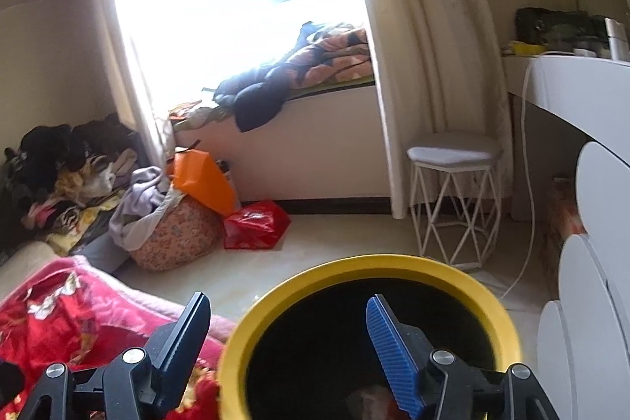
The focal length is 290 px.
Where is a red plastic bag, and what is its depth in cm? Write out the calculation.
Location: (257, 226)
Edge pixels: (223, 226), (288, 224)
Size in the image = sqrt((288 - 223)^2 + (226 - 224)^2) = 65 px
True size ≈ 35.6 cm
Distance from the camera = focal length * true size / size in the image = 290 * 35.6 / 65 = 158.8 cm
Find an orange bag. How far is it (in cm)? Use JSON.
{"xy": [197, 175], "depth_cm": 145.8}
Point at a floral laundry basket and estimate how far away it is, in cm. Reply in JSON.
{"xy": [190, 230], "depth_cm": 147.9}
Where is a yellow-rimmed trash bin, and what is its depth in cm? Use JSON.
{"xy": [299, 352], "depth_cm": 31.5}
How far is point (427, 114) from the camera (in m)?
0.98
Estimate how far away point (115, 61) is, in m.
1.45
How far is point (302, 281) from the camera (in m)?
0.33
